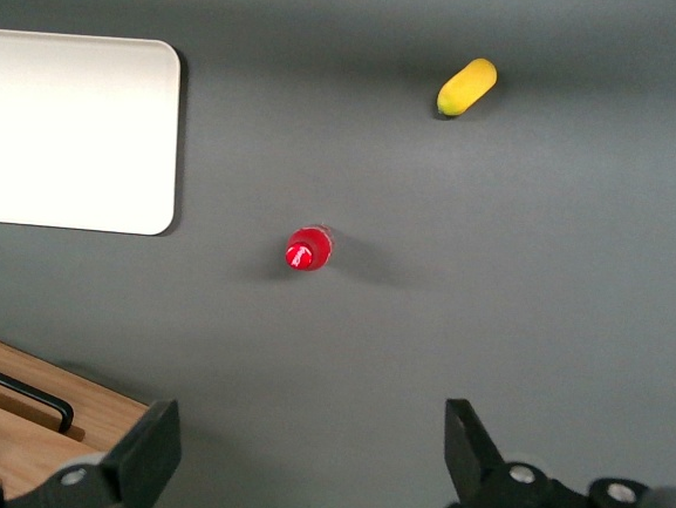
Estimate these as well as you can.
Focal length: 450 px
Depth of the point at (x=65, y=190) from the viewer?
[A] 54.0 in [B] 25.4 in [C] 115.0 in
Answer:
B
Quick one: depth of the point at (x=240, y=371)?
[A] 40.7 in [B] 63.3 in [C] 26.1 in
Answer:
C
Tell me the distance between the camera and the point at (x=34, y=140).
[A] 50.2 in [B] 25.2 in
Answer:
B
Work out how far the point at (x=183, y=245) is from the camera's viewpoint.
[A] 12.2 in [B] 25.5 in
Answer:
B
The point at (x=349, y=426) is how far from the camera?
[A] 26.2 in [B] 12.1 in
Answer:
A
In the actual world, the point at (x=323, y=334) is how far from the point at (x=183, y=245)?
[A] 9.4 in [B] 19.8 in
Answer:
A
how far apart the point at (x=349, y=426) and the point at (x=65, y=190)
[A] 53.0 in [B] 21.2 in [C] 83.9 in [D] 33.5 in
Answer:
B
